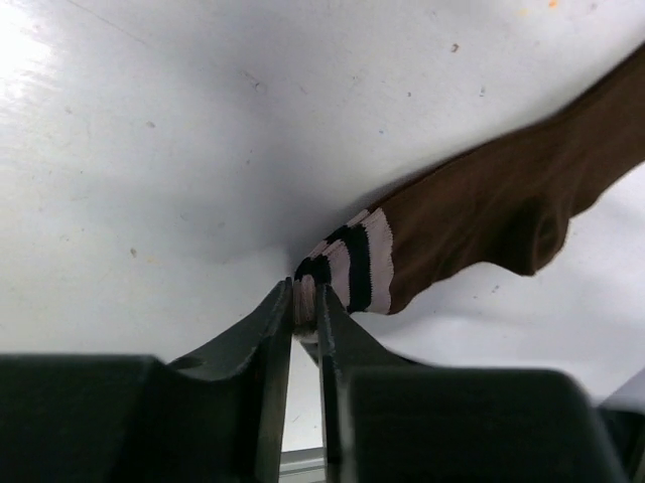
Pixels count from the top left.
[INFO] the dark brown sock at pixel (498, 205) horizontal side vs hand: right
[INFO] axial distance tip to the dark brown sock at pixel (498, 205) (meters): 0.06
